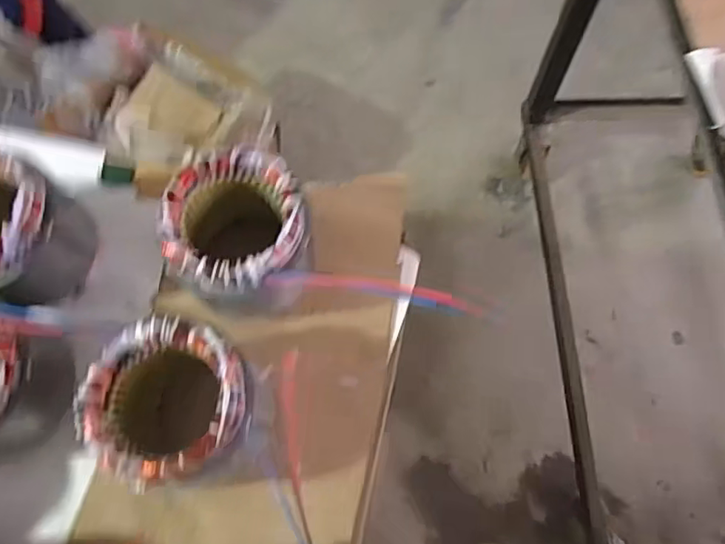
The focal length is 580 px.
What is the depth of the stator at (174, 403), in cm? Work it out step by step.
Endpoints: (72, 403), (254, 403)
Real span: about 18.1 cm
Span in pixels = 254 - 72 = 182 px
Depth = focal length * real span / span in pixels = 580 * 18.1 / 182 = 57.7 cm
